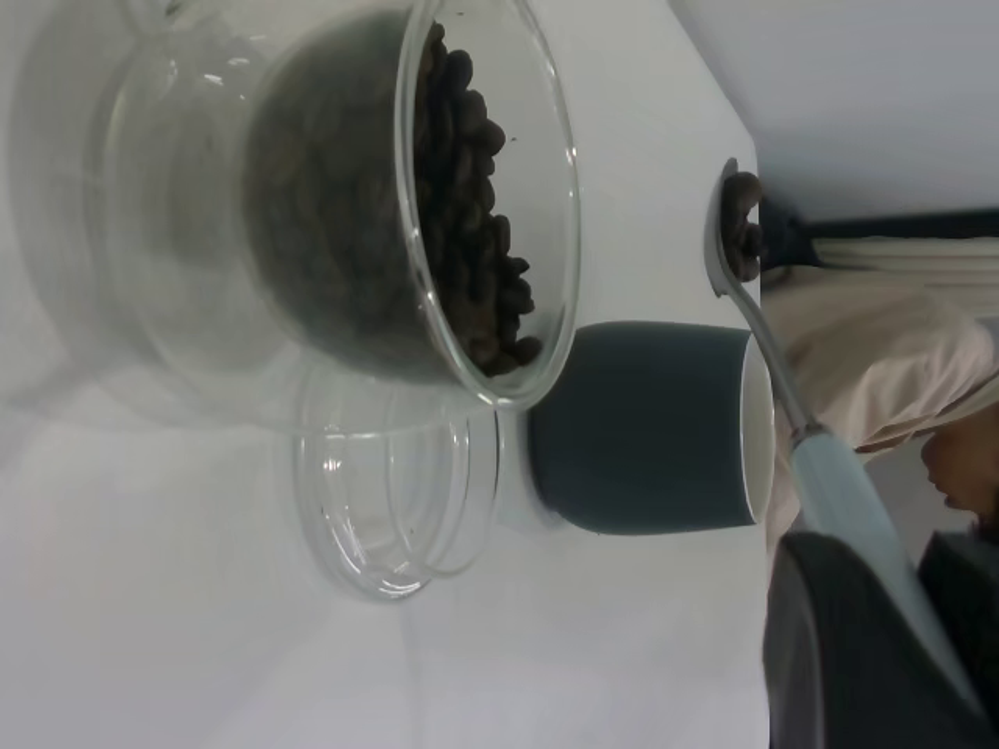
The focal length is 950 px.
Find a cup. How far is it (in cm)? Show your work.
Position in the image: (650, 440)
Endpoints: (650, 323), (650, 532)
Size in the image = 532 - 323 = 209 px
True size ~ 8.8 cm
Distance = focal length * true size / size in the image = 950 * 8.8 / 209 = 40.0 cm
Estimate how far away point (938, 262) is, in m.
1.152
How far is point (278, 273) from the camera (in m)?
0.203
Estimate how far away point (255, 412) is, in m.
0.244
